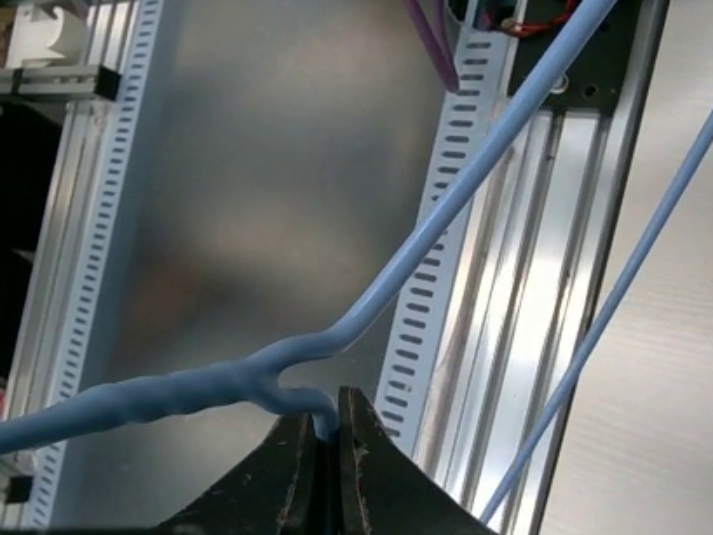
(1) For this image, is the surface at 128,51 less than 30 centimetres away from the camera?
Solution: nope
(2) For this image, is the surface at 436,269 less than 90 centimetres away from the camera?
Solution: yep
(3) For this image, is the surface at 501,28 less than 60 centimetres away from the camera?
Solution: yep
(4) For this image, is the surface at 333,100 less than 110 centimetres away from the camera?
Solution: yep
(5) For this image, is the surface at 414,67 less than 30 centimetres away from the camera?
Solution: nope
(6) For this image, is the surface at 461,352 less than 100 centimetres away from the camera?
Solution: yep
